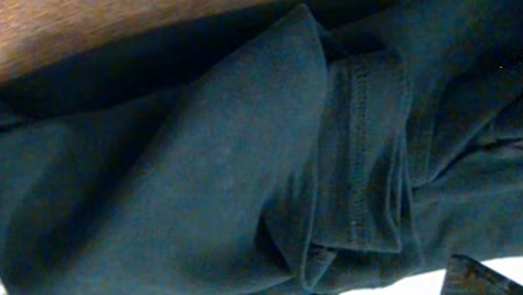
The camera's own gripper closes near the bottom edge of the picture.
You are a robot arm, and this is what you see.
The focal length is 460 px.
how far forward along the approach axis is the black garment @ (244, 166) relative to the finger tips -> 83 mm in the pointing direction.
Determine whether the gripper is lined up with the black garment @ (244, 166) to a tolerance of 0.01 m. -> No.
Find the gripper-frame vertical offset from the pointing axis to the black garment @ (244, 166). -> Move the gripper 23 mm down.
